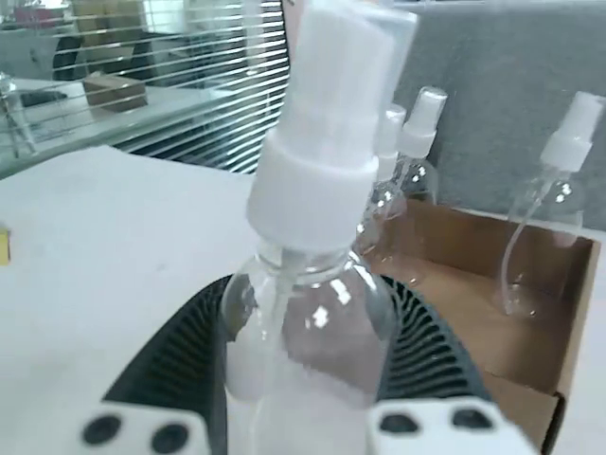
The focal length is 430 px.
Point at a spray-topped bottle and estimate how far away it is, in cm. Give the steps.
Pixel: (415, 172)
Endpoints: (415, 199), (426, 87)
Span in the image = √((426 − 415)² + (199 − 87)²) = 113 px
Actual span ≈ 8.4 cm
Depth = focal length × actual span / span in the image = 430 × 8.4 / 113 = 32.0 cm
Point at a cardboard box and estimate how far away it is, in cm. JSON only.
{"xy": [526, 357], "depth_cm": 28.8}
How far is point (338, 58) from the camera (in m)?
0.071
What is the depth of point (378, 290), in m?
0.104
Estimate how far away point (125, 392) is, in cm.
8.1
